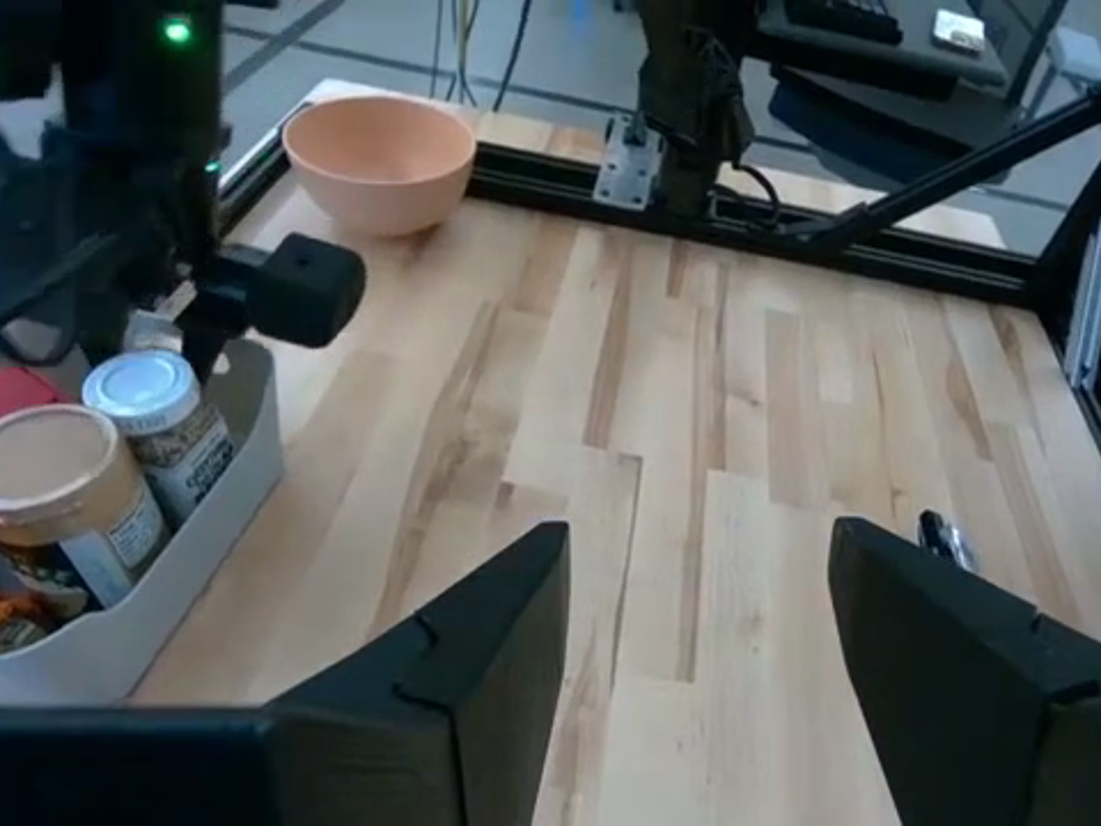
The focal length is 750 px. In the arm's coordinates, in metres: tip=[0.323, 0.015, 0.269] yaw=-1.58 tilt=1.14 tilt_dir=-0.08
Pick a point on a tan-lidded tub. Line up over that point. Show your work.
Tan-lidded tub: at (40, 478)
Going straight down, the gripper lands: below the image
Error right in the image ~ -0.225 m
Error up in the image ~ 0.125 m
Image right, in the arm's axes = (cos(yaw), sin(yaw)) = (cos(-1.58), sin(-1.58)) = (-0.009, -1.000)
Image up, in the arm's axes = (-sin(yaw), cos(yaw)) = (1.000, -0.009)
Move = error right * image right + error up * image up = -0.225 * (-0.009, -1.000) + 0.125 * (1.000, -0.009) = (0.127, 0.224) m
New position = tip + move = (0.323, 0.015) + (0.127, 0.224) = (0.450, 0.239) m
Length of the move = sqrt(0.127**2 + 0.224**2) = 0.257 m
Lined up before the move (within 0.02 m)? 0.257 >= 0.02, so no
